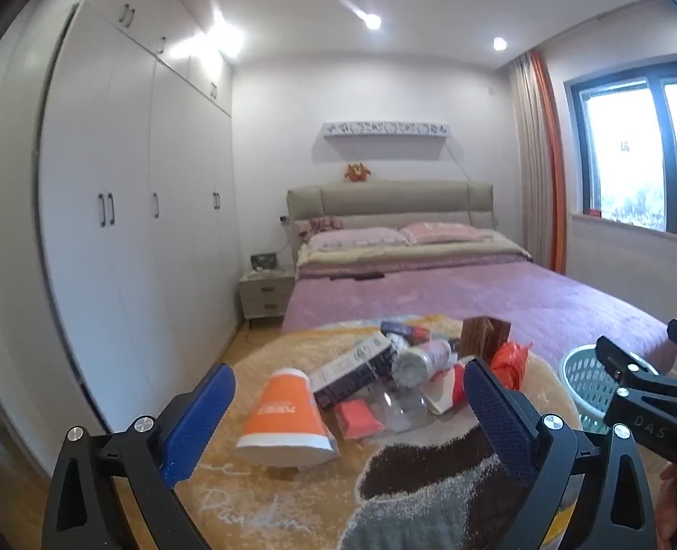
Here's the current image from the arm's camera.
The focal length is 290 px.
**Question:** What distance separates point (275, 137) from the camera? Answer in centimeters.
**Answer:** Depth: 233.8 cm.

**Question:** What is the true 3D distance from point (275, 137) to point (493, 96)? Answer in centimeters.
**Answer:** 230.1 cm or so.

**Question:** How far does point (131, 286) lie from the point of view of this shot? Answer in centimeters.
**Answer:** Around 96.5 cm.

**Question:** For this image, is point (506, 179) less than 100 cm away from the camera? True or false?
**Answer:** False.

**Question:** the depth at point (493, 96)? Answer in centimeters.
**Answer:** It's roughly 225.1 cm from the lens.

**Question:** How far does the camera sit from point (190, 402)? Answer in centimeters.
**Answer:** About 8.0 cm.

